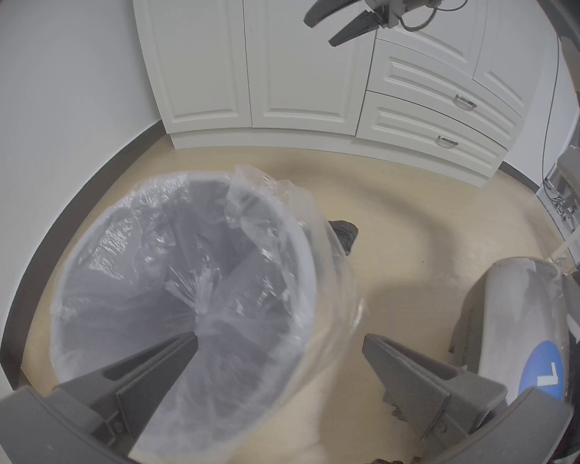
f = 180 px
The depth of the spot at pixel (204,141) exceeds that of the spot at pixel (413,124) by 14.4 centimetres.
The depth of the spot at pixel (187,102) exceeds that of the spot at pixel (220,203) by 38.8 centimetres.
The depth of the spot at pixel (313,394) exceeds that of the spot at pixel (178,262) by 3.1 centimetres.
